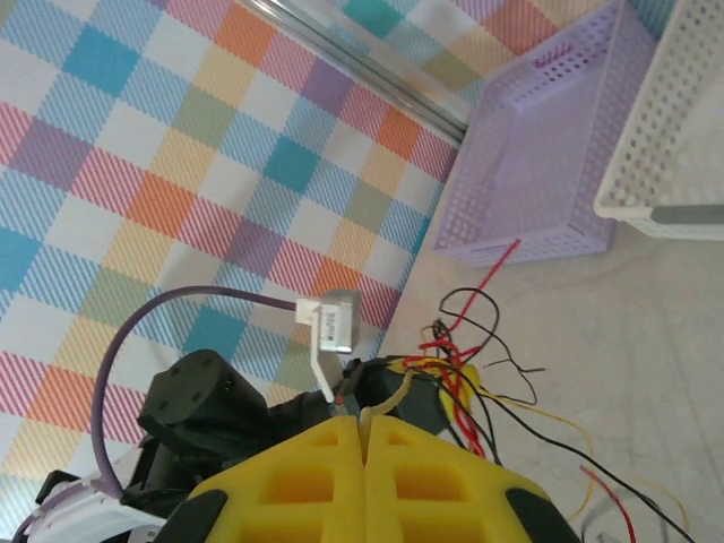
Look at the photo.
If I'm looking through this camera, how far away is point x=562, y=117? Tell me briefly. Maybe 66.9 cm.
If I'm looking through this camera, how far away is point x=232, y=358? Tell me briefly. Maybe 81.0 cm.
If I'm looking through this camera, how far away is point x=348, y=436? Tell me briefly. Maybe 8.1 cm.
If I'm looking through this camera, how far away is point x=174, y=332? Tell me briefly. Maybe 77.1 cm.
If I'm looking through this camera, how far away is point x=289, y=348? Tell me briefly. Maybe 85.1 cm.
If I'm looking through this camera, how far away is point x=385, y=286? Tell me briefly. Maybe 93.1 cm.
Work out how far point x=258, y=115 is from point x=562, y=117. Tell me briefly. I'd say 52.0 cm.
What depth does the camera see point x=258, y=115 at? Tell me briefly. 82.1 cm, roughly.
